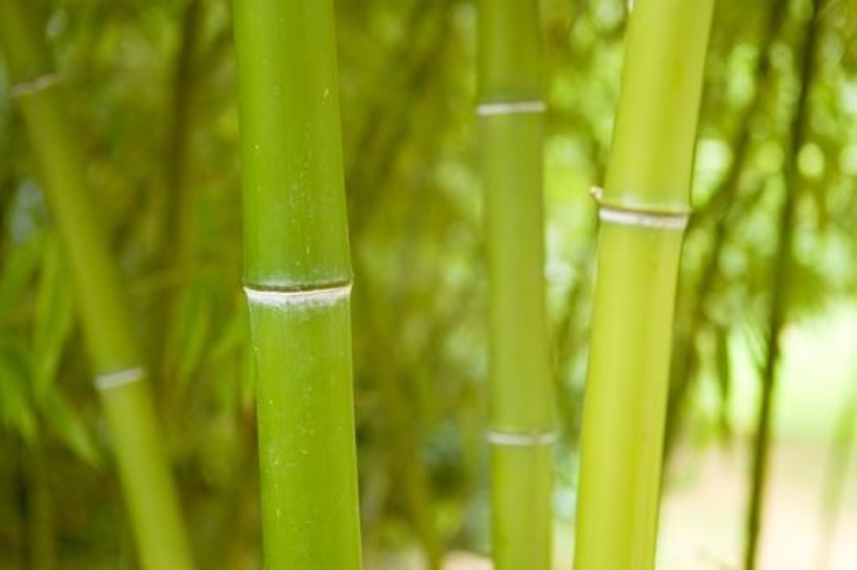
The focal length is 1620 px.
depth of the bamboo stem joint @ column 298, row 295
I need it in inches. 33.1 in
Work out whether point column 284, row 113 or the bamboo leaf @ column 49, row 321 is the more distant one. The bamboo leaf @ column 49, row 321
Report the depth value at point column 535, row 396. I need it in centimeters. 103.9 cm
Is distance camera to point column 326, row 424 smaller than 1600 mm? Yes
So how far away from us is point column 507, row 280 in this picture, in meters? 1.041 m
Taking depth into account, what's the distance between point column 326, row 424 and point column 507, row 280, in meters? 0.227 m
